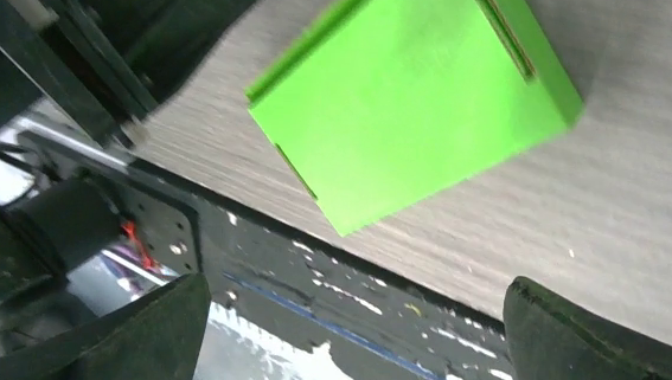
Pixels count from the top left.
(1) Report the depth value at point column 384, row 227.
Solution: Relative to the camera, point column 384, row 227 sits at a depth of 278 millimeters.
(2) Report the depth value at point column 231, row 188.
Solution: Relative to the camera, point column 231, row 188 sits at a depth of 337 millimeters.
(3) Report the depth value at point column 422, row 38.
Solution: Relative to the camera, point column 422, row 38 sits at a depth of 187 millimeters.
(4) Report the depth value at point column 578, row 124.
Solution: Relative to the camera, point column 578, row 124 sits at a depth of 195 millimeters.
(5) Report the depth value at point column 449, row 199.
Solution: Relative to the camera, point column 449, row 199 sits at a depth of 246 millimeters.
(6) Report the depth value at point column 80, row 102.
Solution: Relative to the camera, point column 80, row 102 sits at a depth of 168 millimeters.
